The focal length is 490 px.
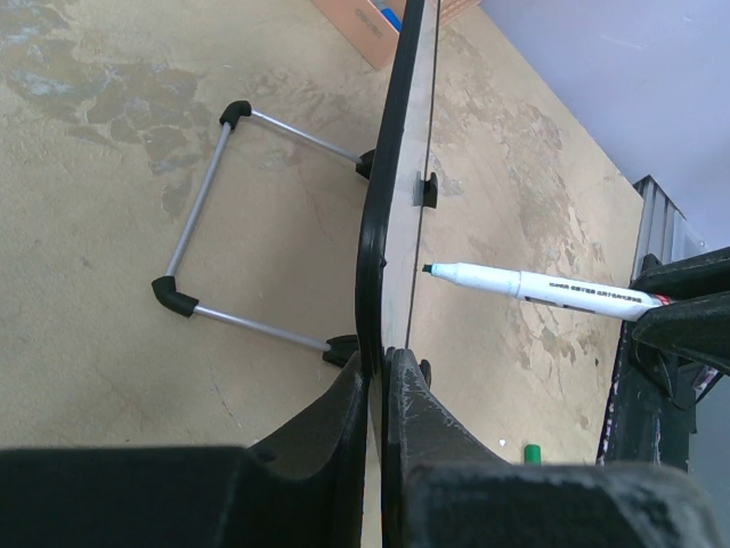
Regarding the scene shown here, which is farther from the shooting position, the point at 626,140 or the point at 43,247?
the point at 626,140

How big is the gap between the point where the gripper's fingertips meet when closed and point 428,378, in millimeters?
197

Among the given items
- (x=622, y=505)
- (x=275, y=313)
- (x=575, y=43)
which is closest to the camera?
(x=622, y=505)

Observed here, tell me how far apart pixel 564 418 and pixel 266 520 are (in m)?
0.414

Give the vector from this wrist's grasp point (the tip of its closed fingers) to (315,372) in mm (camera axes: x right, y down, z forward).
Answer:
(-36, 33, 150)

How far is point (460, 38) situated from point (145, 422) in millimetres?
550

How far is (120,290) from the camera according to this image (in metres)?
0.261

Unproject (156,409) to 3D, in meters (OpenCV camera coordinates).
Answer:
(-0.100, 0.065, 0.245)

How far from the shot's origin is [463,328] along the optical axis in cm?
38.2

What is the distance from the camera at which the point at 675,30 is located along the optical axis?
60.7cm

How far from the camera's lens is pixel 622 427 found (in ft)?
1.414

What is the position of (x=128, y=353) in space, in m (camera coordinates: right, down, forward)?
(-0.115, 0.039, 0.250)

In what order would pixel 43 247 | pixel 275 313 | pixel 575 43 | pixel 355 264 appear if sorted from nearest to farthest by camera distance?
1. pixel 43 247
2. pixel 275 313
3. pixel 355 264
4. pixel 575 43

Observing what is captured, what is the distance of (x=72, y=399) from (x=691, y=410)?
0.564 metres

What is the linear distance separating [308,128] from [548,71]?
1.633ft

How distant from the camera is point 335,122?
0.404 meters

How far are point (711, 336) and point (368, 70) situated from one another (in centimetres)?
39.4

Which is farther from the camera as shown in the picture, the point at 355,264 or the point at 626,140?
the point at 626,140

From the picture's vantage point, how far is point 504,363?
38.9cm

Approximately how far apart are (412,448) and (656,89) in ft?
2.512

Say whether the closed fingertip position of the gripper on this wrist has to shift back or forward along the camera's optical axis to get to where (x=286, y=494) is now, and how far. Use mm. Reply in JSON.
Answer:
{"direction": "back", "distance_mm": 103}

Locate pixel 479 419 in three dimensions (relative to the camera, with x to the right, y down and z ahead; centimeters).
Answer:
(8.4, 10.6, 35.0)

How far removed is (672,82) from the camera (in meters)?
0.644

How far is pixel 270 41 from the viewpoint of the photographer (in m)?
0.403

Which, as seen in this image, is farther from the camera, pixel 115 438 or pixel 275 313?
pixel 275 313

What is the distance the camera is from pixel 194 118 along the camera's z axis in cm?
33.2

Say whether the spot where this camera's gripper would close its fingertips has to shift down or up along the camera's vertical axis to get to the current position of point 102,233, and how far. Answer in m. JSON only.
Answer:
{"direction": "up", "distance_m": 0.048}
